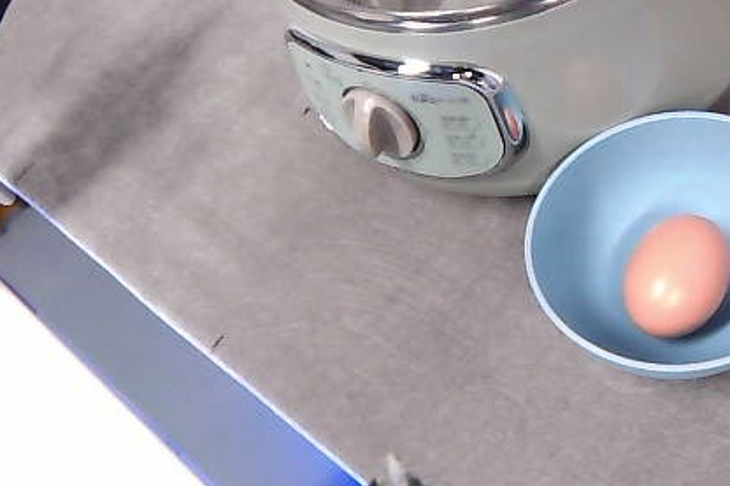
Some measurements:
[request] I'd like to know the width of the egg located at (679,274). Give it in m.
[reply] 0.042 meters
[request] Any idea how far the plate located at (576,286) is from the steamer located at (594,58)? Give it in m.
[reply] 0.103 meters
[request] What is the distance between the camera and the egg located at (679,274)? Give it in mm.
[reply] 334 millimeters
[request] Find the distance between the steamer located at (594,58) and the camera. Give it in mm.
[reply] 315 millimeters
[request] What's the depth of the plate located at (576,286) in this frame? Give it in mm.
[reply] 371 millimeters
